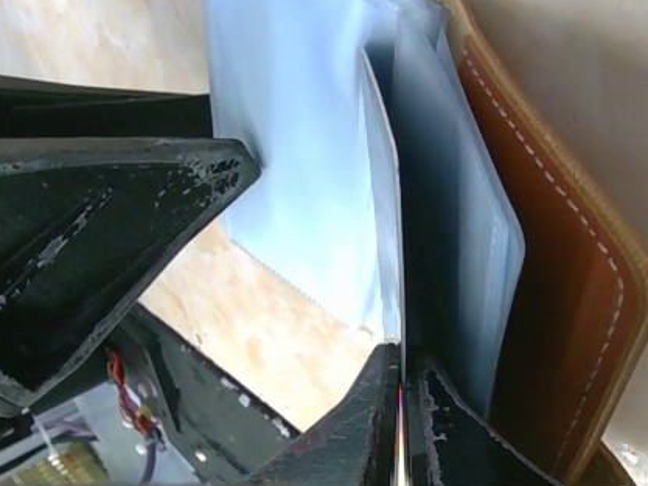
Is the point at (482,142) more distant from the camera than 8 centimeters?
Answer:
Yep
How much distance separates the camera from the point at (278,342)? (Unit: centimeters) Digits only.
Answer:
26.6
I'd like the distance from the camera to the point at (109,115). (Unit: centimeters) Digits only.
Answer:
19.5
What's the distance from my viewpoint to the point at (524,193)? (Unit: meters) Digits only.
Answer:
0.115
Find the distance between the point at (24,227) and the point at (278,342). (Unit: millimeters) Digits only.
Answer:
119
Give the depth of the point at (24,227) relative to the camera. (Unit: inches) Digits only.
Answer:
6.6
